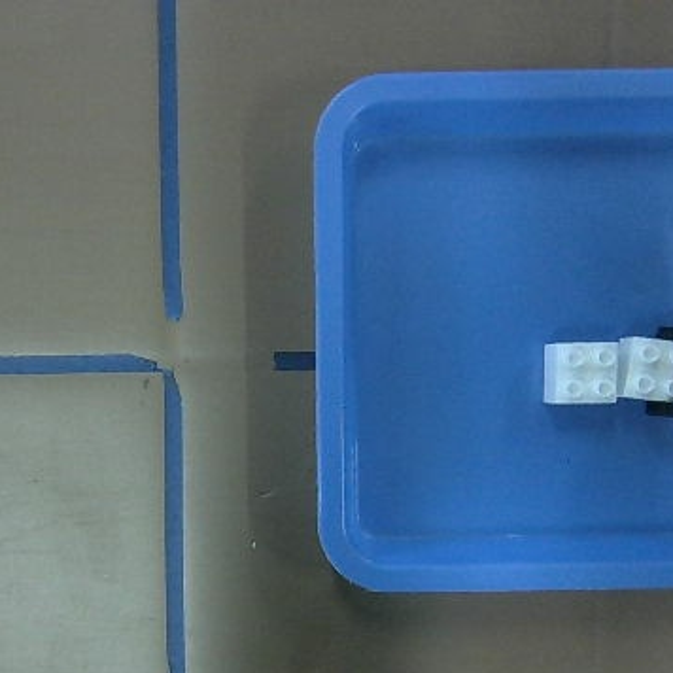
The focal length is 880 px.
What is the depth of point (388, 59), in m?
0.471
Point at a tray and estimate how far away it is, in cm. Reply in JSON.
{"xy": [456, 282], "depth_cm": 48.0}
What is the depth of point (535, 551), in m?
0.477
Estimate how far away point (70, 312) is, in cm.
48.5
